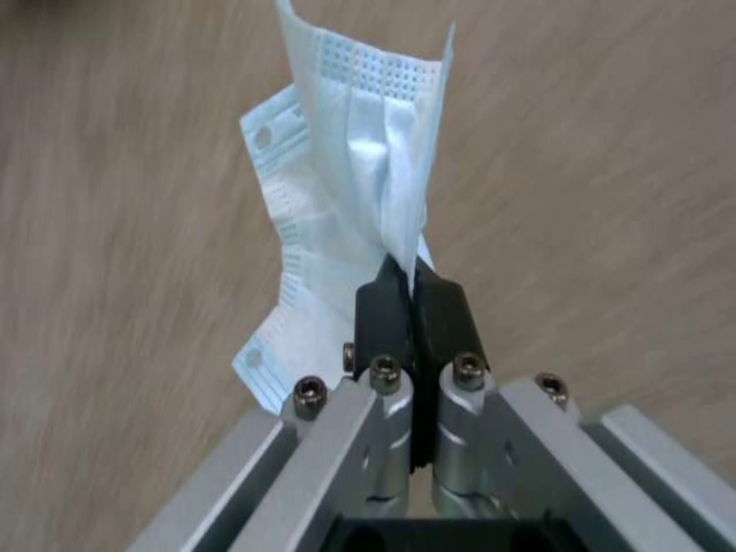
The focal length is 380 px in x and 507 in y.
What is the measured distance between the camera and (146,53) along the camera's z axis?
261 mm

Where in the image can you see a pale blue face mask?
(353, 207)

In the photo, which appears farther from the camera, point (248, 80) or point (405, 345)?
point (248, 80)

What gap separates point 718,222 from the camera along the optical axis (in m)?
0.17

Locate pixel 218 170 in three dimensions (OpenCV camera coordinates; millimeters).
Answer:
(-92, -48, 228)

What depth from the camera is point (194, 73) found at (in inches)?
9.81

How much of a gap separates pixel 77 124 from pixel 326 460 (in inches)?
11.51

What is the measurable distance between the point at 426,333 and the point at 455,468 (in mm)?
27

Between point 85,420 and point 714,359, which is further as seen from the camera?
point 85,420

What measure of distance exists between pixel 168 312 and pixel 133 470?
6.5cm

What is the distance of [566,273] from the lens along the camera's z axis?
0.18m

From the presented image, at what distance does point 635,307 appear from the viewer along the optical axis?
0.17 meters

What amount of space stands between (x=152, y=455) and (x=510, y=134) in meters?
0.23

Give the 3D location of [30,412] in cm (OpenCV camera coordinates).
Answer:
(-19.5, 5.9, 21.4)

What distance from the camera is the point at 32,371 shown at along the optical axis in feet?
0.72

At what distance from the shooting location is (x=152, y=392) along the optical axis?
204 millimetres

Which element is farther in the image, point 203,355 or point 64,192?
point 64,192

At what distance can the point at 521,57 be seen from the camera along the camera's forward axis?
0.21 m
